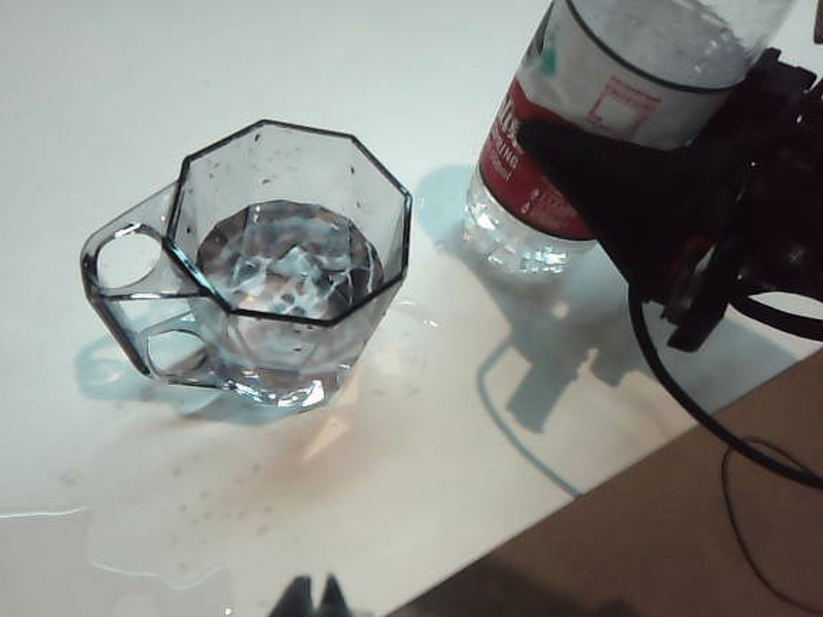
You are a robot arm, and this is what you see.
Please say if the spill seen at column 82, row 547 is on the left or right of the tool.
left
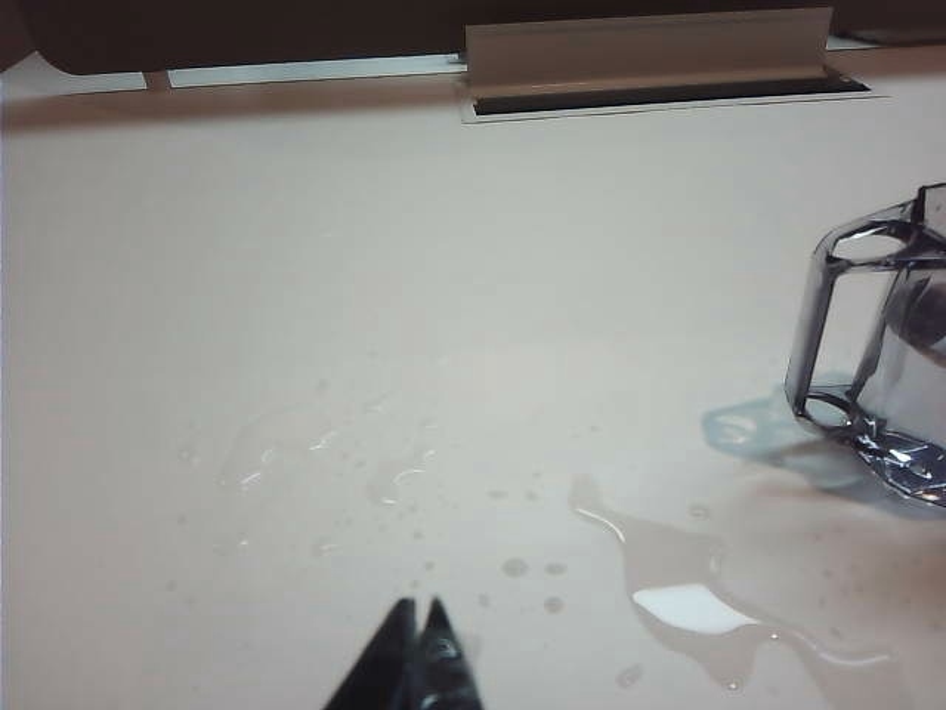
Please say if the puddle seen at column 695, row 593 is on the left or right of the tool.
right
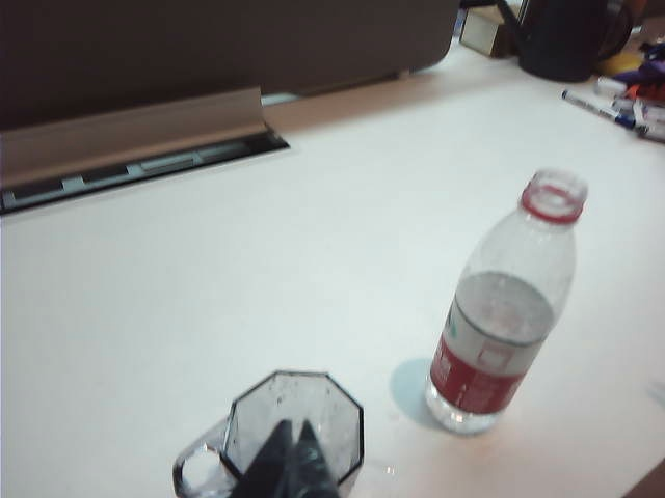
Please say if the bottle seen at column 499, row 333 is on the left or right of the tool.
right
